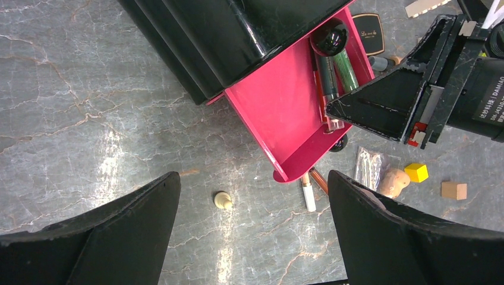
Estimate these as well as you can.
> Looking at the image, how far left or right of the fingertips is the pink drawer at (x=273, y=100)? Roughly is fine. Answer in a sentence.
Measured left/right from the fingertips, the pink drawer at (x=273, y=100) sits 2 centimetres to the right.
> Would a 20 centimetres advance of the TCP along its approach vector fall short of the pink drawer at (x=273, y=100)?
No
